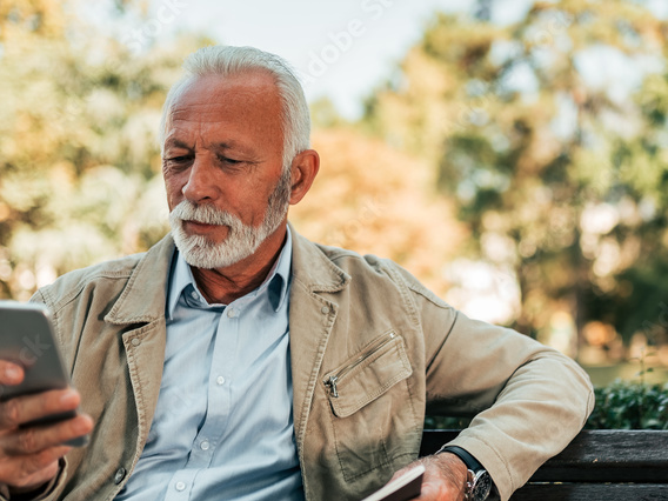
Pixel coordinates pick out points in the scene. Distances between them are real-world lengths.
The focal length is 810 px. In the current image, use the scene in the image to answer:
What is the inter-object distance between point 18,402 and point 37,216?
19056 millimetres

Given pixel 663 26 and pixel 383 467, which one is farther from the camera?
pixel 663 26

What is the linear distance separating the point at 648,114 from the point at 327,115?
22.8 m

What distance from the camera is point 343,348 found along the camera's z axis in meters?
2.29

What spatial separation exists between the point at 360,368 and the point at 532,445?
1.71ft

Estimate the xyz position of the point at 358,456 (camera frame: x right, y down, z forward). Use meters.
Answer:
(0.07, 0.56, 2.18)

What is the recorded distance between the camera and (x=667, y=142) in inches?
786

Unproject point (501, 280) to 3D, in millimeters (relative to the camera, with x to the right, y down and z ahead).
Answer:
(6427, 1151, 30572)

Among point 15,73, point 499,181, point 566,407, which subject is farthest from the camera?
point 499,181

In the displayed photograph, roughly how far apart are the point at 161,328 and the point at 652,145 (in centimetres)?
2151

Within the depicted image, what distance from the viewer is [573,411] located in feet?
6.92

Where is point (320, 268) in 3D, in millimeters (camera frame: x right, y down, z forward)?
(-37, 55, 2448)

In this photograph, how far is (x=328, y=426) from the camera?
2.19 metres

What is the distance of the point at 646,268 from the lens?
983 inches

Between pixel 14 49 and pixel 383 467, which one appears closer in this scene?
pixel 383 467

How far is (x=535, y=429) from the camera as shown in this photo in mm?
2032

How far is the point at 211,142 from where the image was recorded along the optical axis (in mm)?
2383

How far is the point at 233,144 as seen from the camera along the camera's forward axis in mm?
2388

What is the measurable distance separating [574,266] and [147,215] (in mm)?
14832

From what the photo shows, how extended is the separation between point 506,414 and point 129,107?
755 inches

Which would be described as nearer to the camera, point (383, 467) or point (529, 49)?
point (383, 467)

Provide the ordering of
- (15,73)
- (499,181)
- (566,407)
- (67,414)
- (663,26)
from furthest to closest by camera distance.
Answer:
(499,181), (663,26), (15,73), (566,407), (67,414)

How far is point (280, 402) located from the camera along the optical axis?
224 cm
